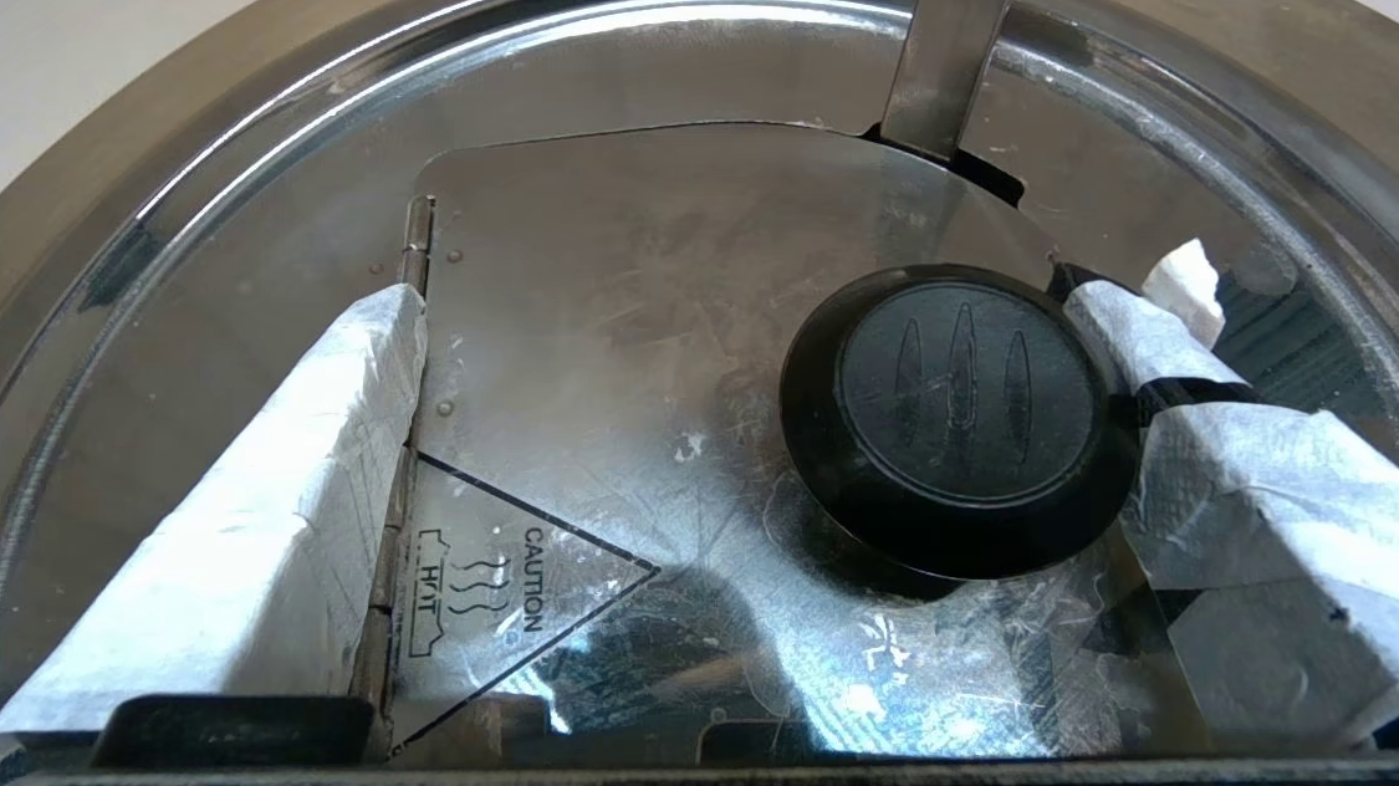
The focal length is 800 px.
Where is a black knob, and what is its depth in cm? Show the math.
Location: (958, 429)
Edge pixels: (857, 282), (1046, 565)
Size in the image = sqrt((1046 - 857)**2 + (565 - 282)**2) = 340 px
True size ~ 4.0 cm
Depth = focal length * true size / size in the image = 800 * 4.0 / 340 = 9.4 cm
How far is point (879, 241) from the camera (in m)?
0.132
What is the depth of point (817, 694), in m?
0.099
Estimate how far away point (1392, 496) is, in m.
0.075
